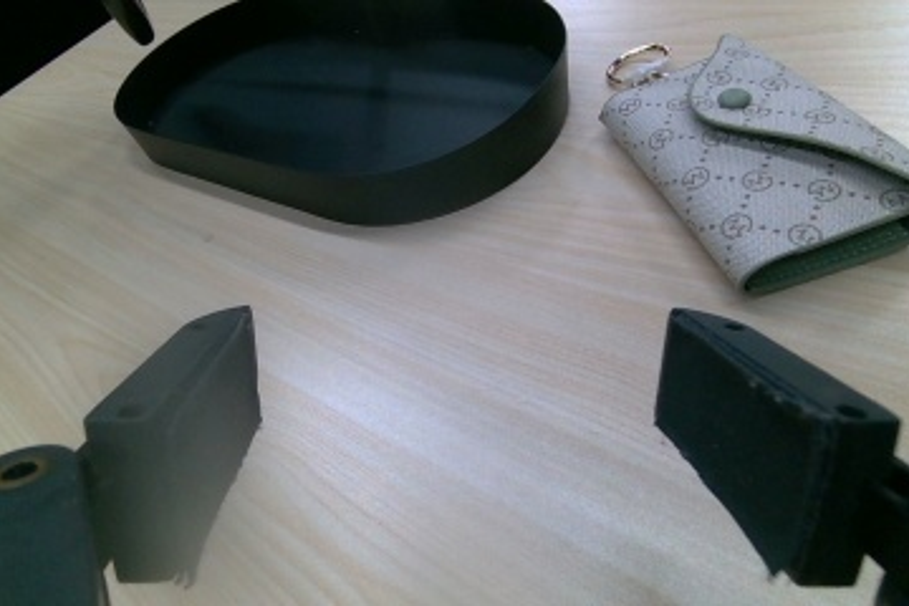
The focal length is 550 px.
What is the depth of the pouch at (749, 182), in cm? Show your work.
True span ≈ 6.3 cm
Opposite edges: (692, 230), (843, 106)
Span in pixels = √((843 − 692)² + (230 − 106)²) = 195 px
Distance = focal length × true span / span in pixels = 550 × 6.3 / 195 = 17.8 cm
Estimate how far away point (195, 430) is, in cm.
7.2
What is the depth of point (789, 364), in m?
0.077
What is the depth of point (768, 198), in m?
0.172
